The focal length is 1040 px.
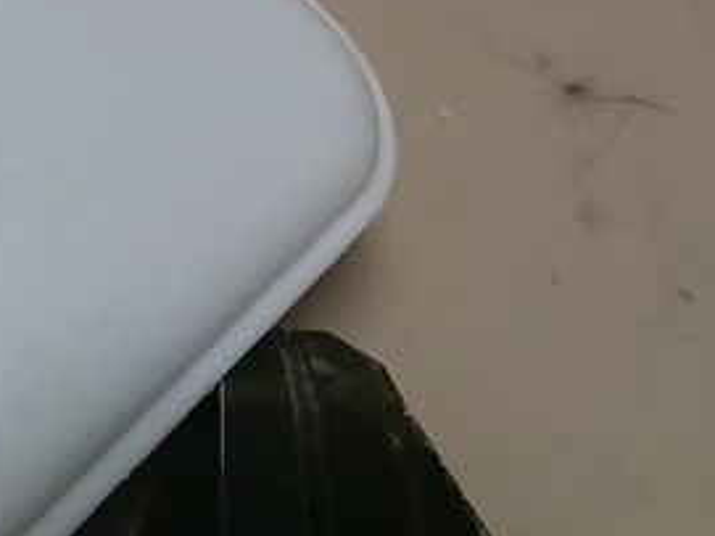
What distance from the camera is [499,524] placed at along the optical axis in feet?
0.444

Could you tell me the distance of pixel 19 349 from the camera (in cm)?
9.2

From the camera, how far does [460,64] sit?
0.168 metres

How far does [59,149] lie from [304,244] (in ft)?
0.095

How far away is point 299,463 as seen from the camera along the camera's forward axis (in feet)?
0.312

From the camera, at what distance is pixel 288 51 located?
0.123 metres

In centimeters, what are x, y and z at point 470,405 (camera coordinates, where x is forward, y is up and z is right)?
(14.1, -1.8, 1.4)

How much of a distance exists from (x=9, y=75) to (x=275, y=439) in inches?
1.79

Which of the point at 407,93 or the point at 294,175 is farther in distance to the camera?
the point at 407,93

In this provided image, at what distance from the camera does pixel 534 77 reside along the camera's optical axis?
6.84 inches

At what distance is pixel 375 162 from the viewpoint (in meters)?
0.127

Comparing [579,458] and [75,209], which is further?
[579,458]

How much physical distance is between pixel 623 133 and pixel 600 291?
0.031 meters

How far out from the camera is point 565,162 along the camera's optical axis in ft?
0.553

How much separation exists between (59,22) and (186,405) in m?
0.043

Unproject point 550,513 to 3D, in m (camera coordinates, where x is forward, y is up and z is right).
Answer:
(0.139, -0.032, 0.024)

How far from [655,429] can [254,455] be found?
76 millimetres

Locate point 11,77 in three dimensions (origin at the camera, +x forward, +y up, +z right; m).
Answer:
(0.103, 0.019, -0.035)

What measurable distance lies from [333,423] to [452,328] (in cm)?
4.8

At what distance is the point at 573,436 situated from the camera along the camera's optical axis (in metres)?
0.146
